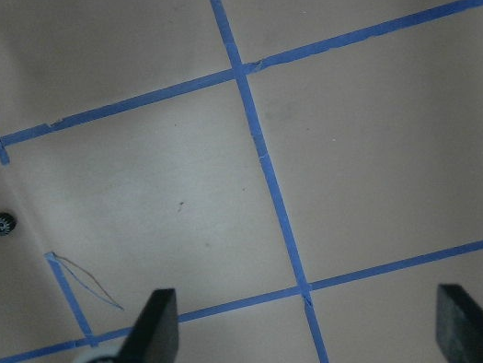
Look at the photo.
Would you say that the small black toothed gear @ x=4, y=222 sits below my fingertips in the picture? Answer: No.
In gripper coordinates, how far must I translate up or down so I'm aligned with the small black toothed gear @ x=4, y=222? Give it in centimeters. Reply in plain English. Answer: The gripper's vertical error to the small black toothed gear @ x=4, y=222, expressed in its own frame, is 5.5 centimetres down.
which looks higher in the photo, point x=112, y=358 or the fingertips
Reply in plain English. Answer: In the photo, the fingertips appear higher than point x=112, y=358.
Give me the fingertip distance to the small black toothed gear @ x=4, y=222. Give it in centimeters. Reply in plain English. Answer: Measured from the fingertips, the small black toothed gear @ x=4, y=222 is 39.7 centimetres away.
